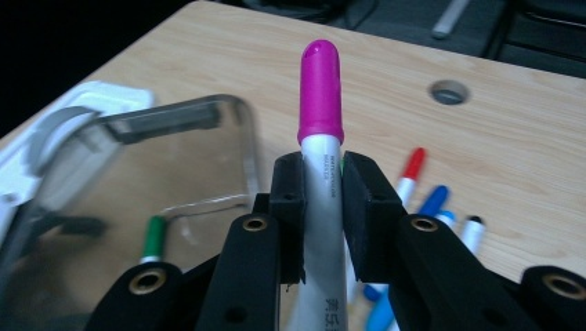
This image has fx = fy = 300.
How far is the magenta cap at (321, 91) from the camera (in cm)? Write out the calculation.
True size: about 1.6 cm
Edges: (300, 90), (340, 92)
Size in the image = sqrt((340 - 300)^2 + (92 - 90)^2) = 40 px
Depth = focal length * true size / size in the image = 300 * 1.6 / 40 = 12.0 cm
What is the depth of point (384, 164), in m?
0.34
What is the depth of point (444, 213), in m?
0.28
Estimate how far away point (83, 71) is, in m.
0.64
